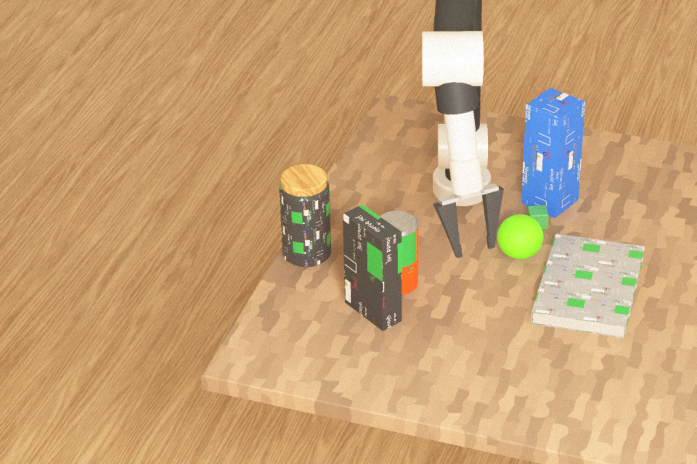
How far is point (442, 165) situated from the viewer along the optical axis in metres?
2.902

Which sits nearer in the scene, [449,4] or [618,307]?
[449,4]

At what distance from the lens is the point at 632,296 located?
2.695 m

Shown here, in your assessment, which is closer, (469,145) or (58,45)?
(469,145)

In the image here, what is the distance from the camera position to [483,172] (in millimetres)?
2955

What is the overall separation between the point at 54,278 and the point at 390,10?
149.3cm

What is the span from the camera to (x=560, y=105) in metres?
2.820

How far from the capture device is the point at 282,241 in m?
2.804

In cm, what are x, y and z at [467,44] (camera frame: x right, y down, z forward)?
(15.8, -24.9, 234.1)

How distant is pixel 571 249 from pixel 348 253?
37.6 centimetres

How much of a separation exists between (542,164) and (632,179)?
0.209 m

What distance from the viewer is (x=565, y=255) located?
109.58 inches

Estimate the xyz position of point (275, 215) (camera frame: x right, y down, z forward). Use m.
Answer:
(-0.178, -0.040, 4.303)

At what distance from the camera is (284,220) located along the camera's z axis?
2769 millimetres

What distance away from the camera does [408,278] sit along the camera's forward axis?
2.724 metres

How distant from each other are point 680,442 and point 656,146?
0.756 meters

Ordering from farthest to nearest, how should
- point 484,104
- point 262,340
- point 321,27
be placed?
point 321,27, point 484,104, point 262,340
